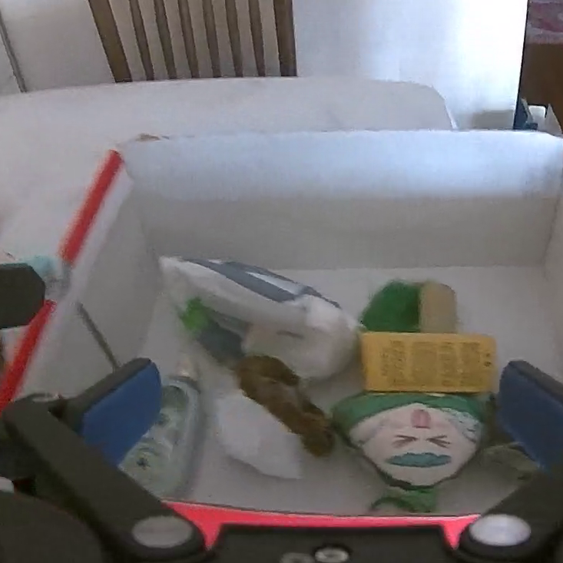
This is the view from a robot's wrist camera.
1. Give me the width of the yellow box, please.
0.030 meters
